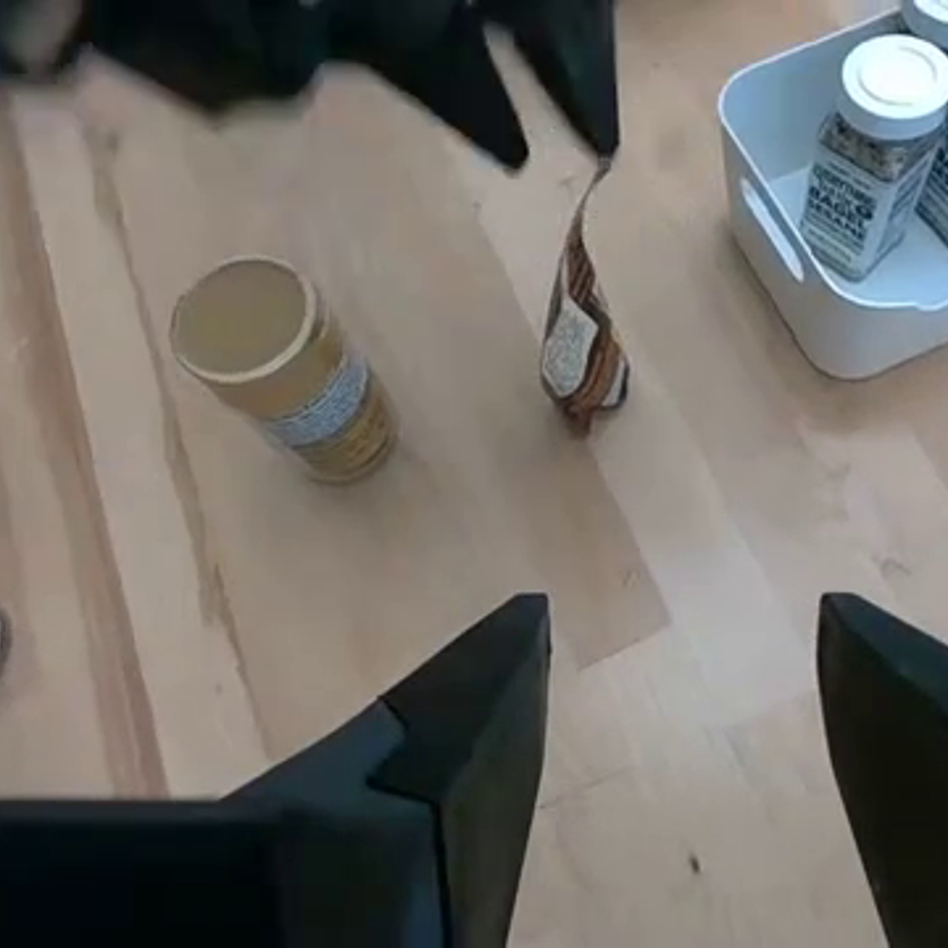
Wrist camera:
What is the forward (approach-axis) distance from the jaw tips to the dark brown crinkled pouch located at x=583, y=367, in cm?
26.1 cm
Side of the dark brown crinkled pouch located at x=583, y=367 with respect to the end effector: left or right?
left
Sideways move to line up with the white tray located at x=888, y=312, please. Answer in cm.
right: 10.4 cm
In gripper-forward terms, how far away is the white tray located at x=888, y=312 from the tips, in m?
0.248 m
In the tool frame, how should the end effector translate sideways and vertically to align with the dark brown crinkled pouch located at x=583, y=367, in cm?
left: 1.9 cm, down: 2.8 cm
